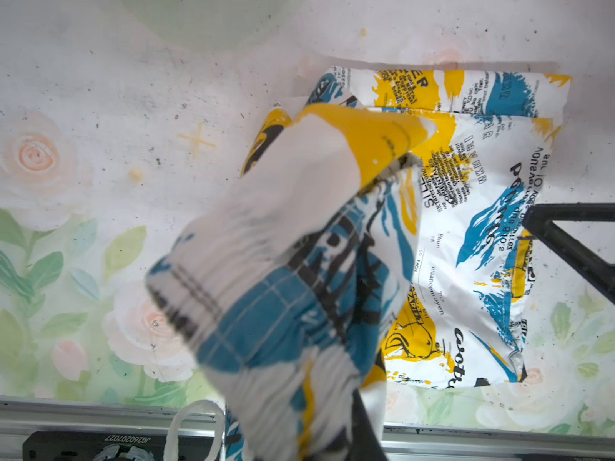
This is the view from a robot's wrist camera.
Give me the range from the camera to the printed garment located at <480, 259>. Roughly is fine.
27 cm
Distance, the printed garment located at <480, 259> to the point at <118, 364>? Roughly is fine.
40 cm
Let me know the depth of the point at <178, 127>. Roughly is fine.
24 cm
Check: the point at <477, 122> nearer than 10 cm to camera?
no
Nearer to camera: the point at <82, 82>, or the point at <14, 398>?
the point at <82, 82>
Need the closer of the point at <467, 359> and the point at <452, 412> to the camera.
the point at <467, 359>
